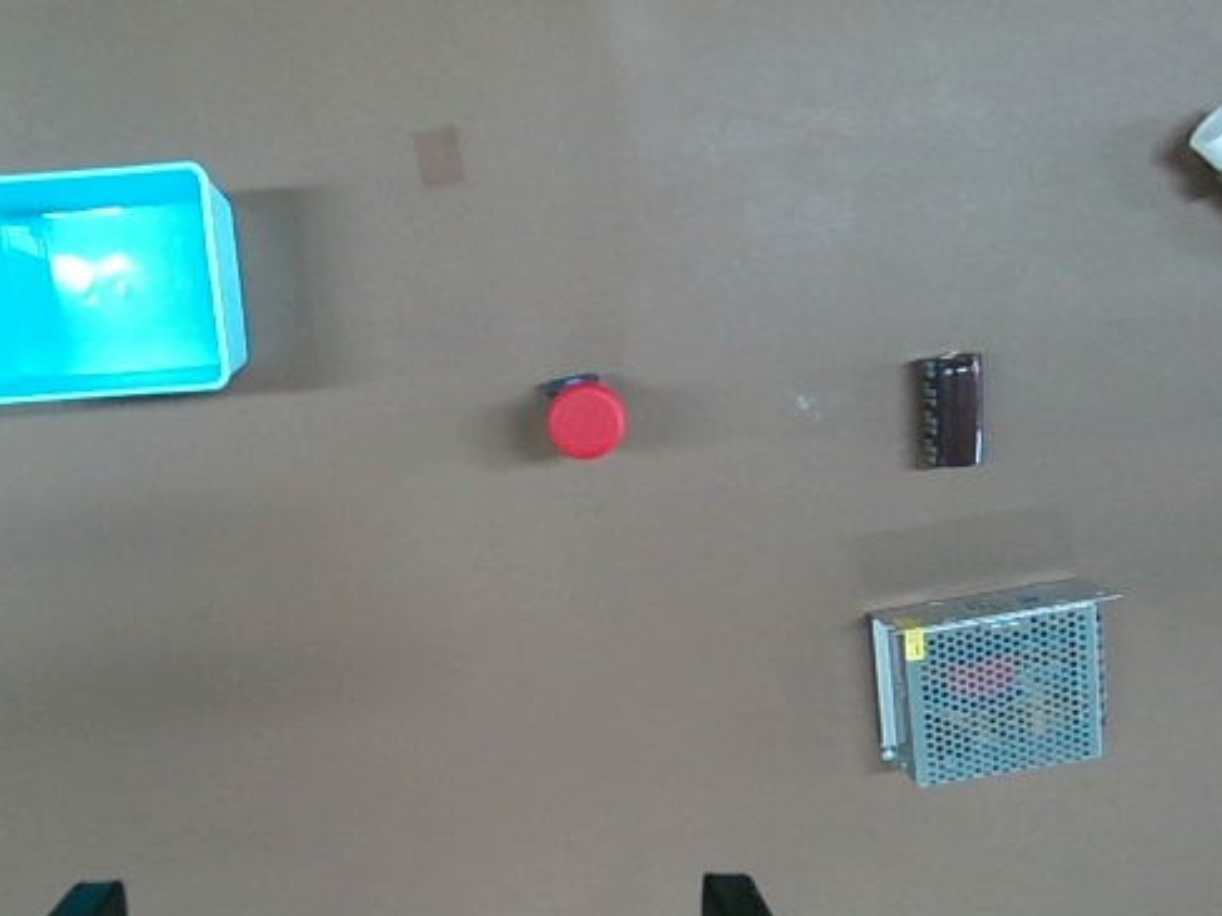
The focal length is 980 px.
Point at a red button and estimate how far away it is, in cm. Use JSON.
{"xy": [588, 410], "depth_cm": 48.7}
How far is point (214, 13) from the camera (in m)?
0.510
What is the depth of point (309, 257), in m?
0.537
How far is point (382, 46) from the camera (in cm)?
51.4
